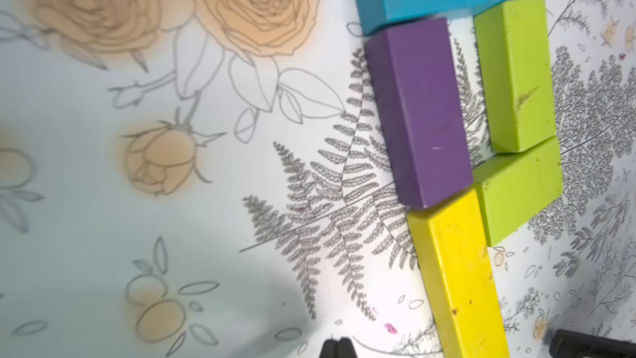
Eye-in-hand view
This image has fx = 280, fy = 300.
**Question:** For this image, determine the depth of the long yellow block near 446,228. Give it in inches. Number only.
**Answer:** 4

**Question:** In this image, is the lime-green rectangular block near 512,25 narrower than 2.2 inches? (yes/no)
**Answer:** yes

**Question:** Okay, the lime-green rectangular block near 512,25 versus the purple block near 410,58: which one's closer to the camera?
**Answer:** purple block

